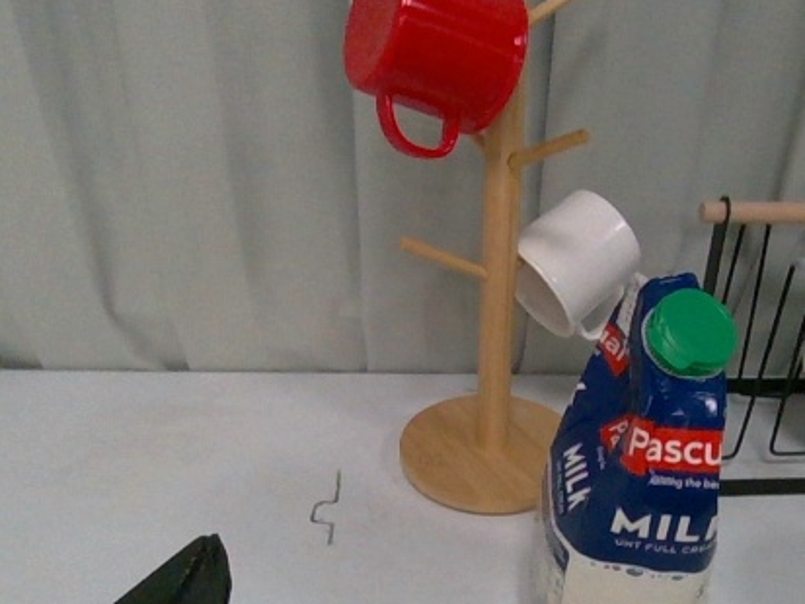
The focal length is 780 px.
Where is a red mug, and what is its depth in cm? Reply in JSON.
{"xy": [433, 36], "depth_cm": 35.4}
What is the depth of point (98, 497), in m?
0.504
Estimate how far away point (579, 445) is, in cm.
34.3
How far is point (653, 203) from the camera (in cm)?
53.9
